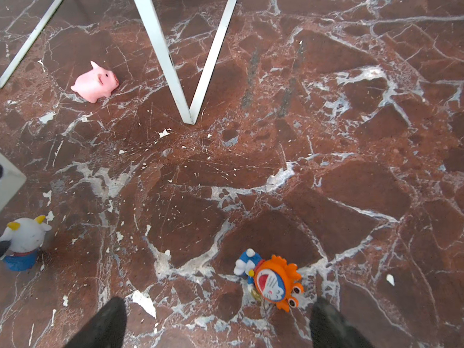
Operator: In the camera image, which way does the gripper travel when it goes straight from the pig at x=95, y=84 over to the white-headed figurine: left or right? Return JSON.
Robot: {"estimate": "left"}
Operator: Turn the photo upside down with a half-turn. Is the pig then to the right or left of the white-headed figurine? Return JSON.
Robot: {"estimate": "left"}
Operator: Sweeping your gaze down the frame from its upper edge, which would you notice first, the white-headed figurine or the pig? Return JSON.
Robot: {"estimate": "the pig"}
